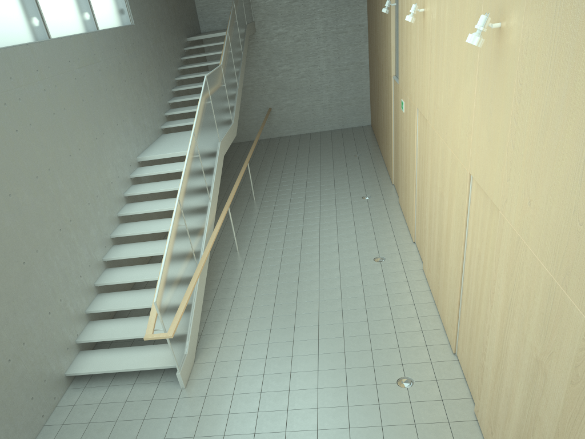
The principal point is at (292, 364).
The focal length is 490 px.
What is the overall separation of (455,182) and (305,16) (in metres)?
11.7

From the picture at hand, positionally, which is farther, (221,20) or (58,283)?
(221,20)

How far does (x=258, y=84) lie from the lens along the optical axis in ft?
47.8

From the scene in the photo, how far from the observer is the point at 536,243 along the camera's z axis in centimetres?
296

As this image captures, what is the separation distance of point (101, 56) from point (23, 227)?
13.1 ft

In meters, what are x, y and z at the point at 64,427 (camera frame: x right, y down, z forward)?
(-2.57, 0.70, 5.47)

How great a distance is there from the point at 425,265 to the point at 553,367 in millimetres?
4457

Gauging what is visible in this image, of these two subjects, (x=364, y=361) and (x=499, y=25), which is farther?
(x=364, y=361)

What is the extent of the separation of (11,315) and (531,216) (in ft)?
16.3

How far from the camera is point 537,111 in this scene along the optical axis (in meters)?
2.80

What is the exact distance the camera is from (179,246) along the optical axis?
19.6 ft

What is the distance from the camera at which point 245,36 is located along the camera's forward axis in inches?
472

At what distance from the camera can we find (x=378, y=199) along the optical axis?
32.3 feet

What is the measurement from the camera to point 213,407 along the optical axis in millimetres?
5401

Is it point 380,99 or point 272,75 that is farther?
point 272,75

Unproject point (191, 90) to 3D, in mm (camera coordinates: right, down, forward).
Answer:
(-2590, -7055, 12465)

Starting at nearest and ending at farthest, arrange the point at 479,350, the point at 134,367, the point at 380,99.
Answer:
the point at 479,350 < the point at 134,367 < the point at 380,99

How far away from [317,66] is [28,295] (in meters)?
12.4

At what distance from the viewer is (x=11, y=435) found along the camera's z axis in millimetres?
5002

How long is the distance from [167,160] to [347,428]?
7.98 metres

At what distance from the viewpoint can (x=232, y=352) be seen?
621cm

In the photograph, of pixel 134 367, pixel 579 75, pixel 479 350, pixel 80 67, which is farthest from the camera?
pixel 80 67

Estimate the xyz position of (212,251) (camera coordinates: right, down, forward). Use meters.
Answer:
(-1.47, -2.06, 8.86)
